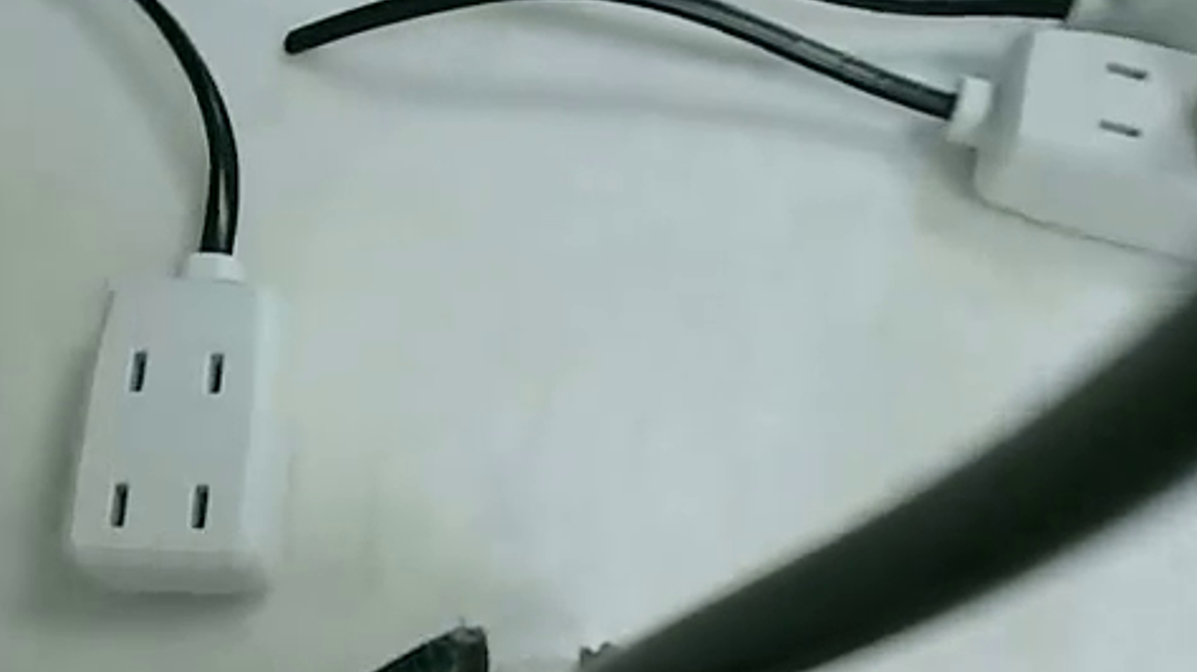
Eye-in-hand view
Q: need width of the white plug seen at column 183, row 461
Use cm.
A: 2.9
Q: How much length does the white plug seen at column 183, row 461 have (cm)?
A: 5.4
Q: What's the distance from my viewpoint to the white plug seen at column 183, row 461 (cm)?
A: 17.0
